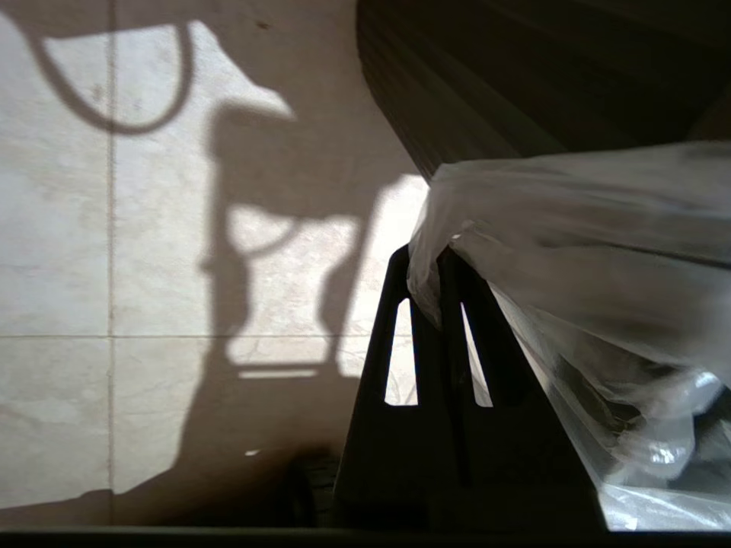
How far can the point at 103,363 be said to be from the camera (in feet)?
1.38

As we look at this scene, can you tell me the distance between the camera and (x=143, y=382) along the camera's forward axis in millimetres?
446

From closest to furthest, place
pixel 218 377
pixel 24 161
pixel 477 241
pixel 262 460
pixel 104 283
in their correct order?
pixel 477 241, pixel 24 161, pixel 104 283, pixel 218 377, pixel 262 460

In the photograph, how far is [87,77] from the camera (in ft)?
0.96

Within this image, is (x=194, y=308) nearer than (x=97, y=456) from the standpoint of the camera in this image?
Yes

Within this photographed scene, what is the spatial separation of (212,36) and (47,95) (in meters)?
0.10

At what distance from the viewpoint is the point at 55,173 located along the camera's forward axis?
0.32 meters

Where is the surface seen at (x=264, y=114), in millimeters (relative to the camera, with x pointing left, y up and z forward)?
(67, 105, 334)

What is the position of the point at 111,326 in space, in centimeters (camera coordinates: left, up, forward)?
(20.2, -4.2, 40.0)

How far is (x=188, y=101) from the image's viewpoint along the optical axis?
1.036 feet

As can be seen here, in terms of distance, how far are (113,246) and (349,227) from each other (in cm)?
17.4

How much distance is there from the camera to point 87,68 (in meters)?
0.29

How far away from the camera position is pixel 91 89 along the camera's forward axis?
29.6 cm

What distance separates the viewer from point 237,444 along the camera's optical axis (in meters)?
0.54

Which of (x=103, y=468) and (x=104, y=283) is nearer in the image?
(x=104, y=283)

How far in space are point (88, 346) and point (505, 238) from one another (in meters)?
0.39

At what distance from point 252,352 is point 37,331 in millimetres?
166

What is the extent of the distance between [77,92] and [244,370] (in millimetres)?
270

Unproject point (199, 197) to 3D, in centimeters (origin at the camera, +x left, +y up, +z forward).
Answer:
(11.7, 5.3, 35.5)

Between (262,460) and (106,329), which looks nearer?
(106,329)

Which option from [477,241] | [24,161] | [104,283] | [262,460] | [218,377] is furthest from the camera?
[262,460]

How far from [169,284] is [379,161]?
188 mm

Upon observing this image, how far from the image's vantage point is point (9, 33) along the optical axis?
0.27m
